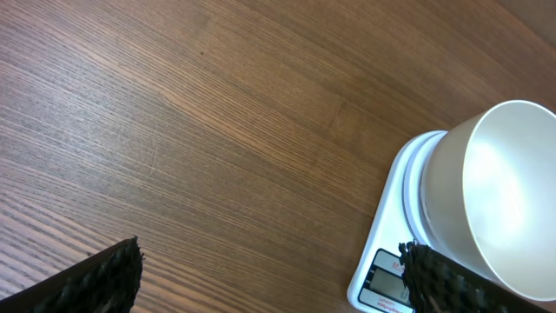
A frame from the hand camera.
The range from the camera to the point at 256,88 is 28.5 cm.
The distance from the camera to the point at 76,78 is 23.7 cm.
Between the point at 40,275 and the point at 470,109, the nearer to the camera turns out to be the point at 40,275.
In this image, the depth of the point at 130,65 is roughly 25.2 cm.
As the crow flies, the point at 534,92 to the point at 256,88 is 42.6 cm.
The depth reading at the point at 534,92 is 41.6 cm.
